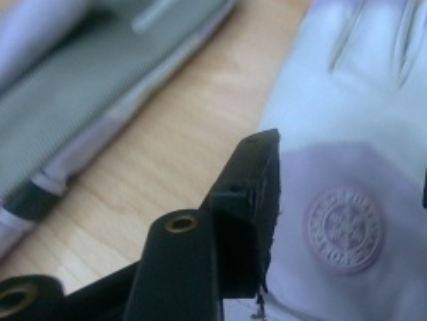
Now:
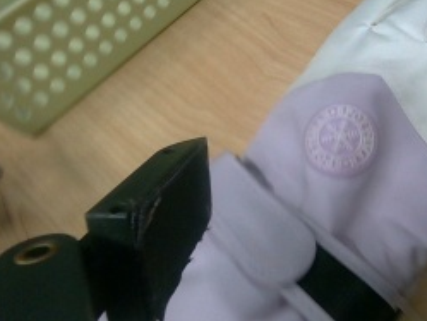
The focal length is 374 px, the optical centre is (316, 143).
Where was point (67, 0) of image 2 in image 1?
out of view
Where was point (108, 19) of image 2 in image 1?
out of view
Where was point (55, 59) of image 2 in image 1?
out of view
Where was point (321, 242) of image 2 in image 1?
moved
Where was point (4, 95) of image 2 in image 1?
out of view
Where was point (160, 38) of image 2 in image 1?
out of view
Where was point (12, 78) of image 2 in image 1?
out of view
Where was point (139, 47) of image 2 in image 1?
out of view
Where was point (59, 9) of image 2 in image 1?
out of view
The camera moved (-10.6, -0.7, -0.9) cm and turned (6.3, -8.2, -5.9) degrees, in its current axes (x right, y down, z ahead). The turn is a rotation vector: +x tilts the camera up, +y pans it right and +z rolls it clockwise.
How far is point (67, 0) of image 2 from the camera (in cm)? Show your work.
Same point in image 1: out of view, so can't triangulate
Estimated depth ≈ 25.2 cm
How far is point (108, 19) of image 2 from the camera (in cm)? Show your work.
Same point in image 1: out of view, so can't triangulate
Estimated depth ≈ 28.1 cm
